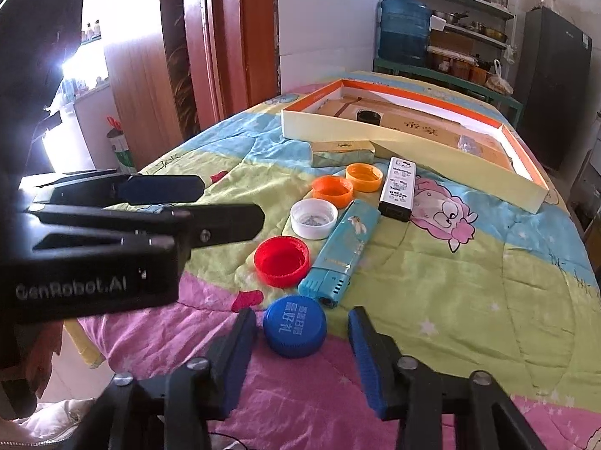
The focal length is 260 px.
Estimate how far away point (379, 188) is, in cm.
20.3
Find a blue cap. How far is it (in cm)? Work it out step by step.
Position in the image: (295, 326)
Opposite edges: (291, 294), (298, 358)
Size in the image = sqrt((298 - 291)^2 + (358 - 294)^2) = 64 px
Real size ≈ 3.0 cm
Depth = focal length * real size / size in the image = 260 * 3.0 / 64 = 12.2 cm
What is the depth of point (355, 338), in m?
0.104
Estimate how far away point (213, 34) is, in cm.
29.8
